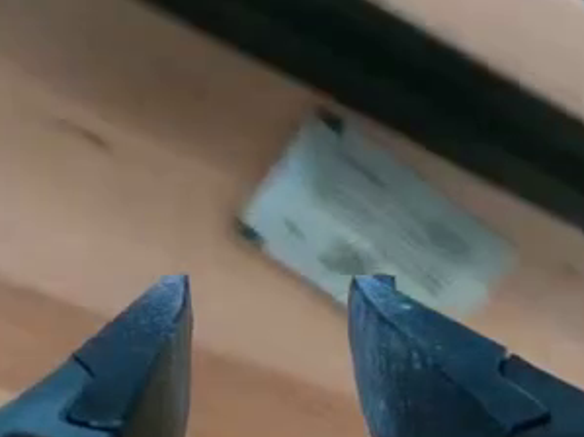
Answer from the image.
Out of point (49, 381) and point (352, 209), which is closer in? point (49, 381)
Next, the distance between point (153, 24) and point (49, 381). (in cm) 8.2
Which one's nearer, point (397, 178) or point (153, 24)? point (153, 24)
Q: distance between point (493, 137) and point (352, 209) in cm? 3.4
